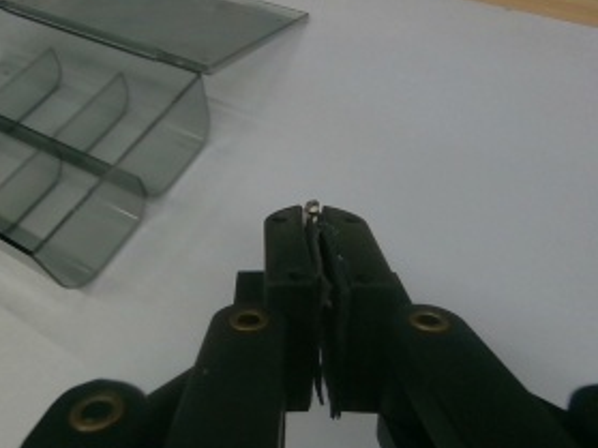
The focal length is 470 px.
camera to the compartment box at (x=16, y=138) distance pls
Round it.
27 centimetres
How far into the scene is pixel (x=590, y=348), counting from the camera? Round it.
20 centimetres
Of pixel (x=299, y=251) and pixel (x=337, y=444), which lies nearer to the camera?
pixel (x=299, y=251)
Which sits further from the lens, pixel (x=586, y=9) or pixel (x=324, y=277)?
pixel (x=586, y=9)
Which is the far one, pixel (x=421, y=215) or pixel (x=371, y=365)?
pixel (x=421, y=215)
